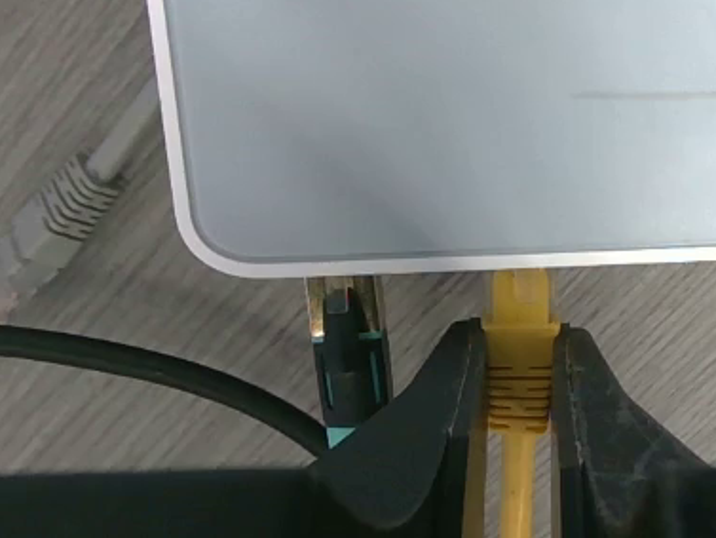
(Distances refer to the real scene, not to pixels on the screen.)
1. Distance between point (323, 208) and point (124, 14) please
A rough figure will do.
0.08 m.
2. depth from camera for point (124, 14)
A rough figure will do.
0.18 m.
3. At what distance from the camera does point (460, 97) appear? A rough figure will do.
0.12 m.
4. depth from camera for point (194, 170)
A rough figure will do.
0.13 m.
5. Tell me the distance from the camera to point (10, 4). A rough figure will do.
0.19 m.
